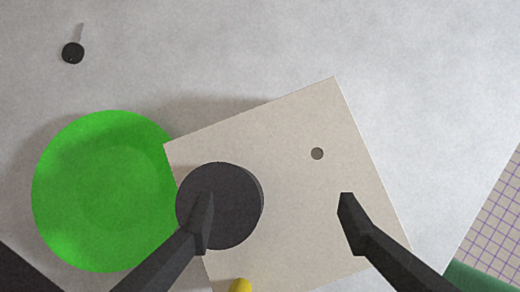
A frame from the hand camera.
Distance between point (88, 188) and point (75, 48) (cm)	15.6
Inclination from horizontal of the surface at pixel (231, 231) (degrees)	0
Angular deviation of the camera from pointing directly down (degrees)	8
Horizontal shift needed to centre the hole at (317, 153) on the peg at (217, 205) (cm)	7.4
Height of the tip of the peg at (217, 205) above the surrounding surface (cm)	3.7
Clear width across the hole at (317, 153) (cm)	1.0
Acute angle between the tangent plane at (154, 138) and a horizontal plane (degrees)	28
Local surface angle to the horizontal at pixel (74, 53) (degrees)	1
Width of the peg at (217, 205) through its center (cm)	5.3
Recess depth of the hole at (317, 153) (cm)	0.7
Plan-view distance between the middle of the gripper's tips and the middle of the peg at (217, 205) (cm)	3.6
